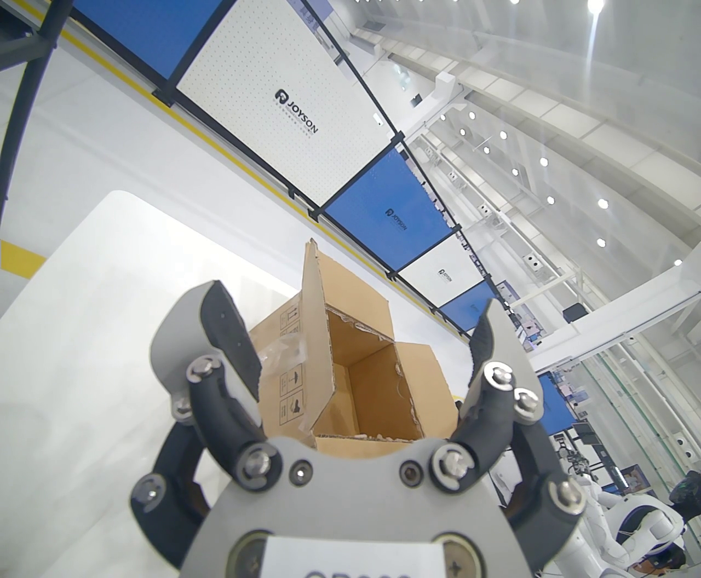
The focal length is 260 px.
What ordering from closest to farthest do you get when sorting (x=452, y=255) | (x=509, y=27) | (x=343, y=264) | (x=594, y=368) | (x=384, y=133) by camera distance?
1. (x=384, y=133)
2. (x=343, y=264)
3. (x=452, y=255)
4. (x=509, y=27)
5. (x=594, y=368)

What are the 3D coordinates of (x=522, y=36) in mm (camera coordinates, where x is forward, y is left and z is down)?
(4117, -2887, -4389)

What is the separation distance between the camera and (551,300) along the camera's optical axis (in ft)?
18.88

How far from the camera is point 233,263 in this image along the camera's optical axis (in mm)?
592

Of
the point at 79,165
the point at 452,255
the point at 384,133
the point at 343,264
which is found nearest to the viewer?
the point at 79,165

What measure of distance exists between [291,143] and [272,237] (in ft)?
2.85

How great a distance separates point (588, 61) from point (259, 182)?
5.20 m

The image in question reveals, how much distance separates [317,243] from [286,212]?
39.8 centimetres

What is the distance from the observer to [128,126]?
4.525ft

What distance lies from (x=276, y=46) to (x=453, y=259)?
291.1cm

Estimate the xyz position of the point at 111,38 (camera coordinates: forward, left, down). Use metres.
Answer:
(1.449, 1.553, -1.595)

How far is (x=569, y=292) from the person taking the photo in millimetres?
5672

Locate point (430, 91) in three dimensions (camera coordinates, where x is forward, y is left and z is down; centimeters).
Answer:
(527.4, -153.4, -412.1)

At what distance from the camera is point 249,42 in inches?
64.57

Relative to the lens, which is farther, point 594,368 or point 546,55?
point 594,368

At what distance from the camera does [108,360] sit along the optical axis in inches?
12.46

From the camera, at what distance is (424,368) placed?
0.64 m

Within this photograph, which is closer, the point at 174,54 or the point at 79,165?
the point at 79,165

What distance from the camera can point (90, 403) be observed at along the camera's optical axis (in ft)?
0.92

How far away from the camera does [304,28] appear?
1642 millimetres

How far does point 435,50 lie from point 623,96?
3.88 m

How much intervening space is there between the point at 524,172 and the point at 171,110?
22.859 feet

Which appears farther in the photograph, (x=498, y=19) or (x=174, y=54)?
(x=498, y=19)
